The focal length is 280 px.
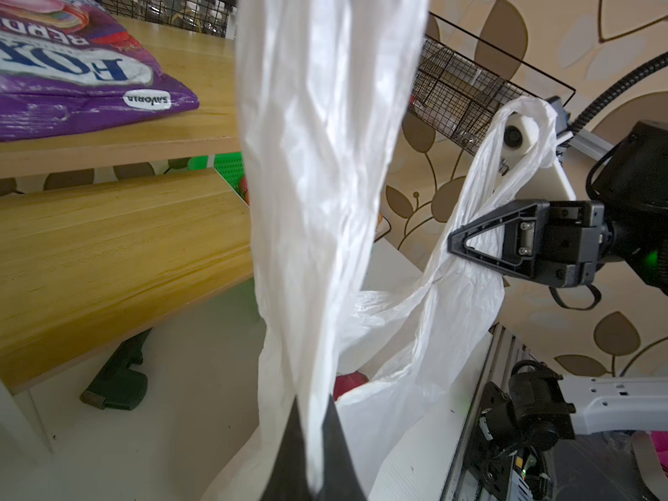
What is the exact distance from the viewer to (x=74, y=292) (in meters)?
0.237

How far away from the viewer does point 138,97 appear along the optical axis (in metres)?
0.139

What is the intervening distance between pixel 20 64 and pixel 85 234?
0.725 feet

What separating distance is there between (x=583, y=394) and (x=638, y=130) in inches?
13.64

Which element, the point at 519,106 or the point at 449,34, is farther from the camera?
the point at 449,34

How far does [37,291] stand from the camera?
0.225m

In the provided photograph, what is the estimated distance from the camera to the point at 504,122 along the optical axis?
0.751 feet

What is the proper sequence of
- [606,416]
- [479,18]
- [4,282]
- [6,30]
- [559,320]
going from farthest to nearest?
[559,320], [479,18], [606,416], [4,282], [6,30]

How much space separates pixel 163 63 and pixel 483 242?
308mm

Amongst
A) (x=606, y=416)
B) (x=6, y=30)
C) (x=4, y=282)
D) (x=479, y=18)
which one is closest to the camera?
(x=6, y=30)

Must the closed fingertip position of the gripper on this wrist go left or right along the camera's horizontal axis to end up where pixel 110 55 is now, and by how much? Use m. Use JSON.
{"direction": "left", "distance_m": 0.116}

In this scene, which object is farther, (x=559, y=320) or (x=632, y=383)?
(x=559, y=320)

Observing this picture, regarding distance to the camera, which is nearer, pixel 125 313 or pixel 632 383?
pixel 125 313

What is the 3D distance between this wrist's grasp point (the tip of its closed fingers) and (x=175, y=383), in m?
0.363

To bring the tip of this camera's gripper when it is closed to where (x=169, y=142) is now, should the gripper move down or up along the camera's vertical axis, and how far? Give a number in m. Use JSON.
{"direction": "up", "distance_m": 0.109}

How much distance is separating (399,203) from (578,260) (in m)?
0.625

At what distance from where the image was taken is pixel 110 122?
134mm

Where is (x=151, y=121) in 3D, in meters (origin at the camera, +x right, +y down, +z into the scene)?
(-0.108, -0.072, 0.158)

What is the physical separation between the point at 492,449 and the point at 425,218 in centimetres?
51.4

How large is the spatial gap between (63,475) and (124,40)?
387mm

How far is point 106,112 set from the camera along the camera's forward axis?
130mm

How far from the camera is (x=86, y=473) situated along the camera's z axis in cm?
27.8

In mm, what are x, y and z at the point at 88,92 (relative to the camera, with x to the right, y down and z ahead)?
(-116, -70, 124)

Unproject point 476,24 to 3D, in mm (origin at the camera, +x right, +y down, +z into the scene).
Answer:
(300, -448, 616)

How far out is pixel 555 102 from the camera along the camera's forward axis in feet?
0.811

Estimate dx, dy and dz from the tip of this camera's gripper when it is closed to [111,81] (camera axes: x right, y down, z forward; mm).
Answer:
(-105, -131, 40)

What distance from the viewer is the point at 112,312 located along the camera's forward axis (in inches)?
9.47
